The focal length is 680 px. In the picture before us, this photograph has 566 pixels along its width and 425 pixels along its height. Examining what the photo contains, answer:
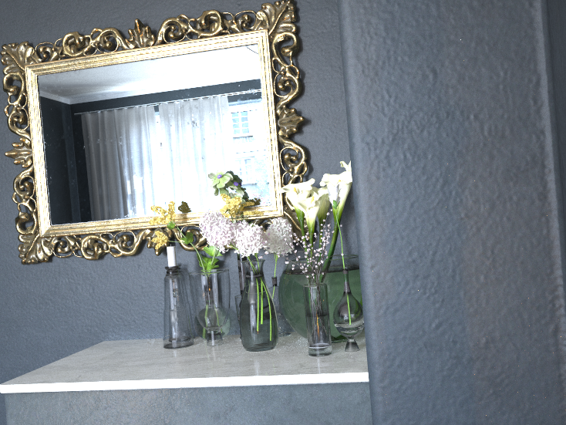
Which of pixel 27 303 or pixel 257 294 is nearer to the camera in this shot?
pixel 257 294

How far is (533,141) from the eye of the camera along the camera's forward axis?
102cm

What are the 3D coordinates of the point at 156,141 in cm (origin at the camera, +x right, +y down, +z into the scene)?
(-42, -24, 227)

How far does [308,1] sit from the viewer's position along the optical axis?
220 cm

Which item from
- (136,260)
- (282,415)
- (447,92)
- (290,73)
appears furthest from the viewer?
(136,260)

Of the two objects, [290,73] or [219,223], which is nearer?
[219,223]

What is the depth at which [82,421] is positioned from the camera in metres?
1.70

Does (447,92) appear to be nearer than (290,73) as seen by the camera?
Yes

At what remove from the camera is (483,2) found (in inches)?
40.6

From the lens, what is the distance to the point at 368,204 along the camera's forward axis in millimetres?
1065

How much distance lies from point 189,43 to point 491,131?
1.42 m

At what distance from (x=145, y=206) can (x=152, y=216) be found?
42 mm

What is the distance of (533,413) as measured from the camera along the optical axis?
1019mm

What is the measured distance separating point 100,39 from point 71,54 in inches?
4.6

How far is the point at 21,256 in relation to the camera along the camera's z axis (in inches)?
92.8

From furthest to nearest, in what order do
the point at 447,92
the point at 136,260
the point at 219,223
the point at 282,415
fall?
the point at 136,260
the point at 219,223
the point at 282,415
the point at 447,92

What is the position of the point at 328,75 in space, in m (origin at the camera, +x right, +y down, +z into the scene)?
(0.14, -0.43, 2.18)

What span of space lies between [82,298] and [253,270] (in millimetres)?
762

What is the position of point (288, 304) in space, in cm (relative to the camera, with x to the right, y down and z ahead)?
(2, 26, 192)

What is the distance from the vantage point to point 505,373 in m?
1.03

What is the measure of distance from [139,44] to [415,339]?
159 centimetres

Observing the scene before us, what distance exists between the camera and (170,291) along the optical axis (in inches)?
81.8

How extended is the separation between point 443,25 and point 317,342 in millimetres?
963
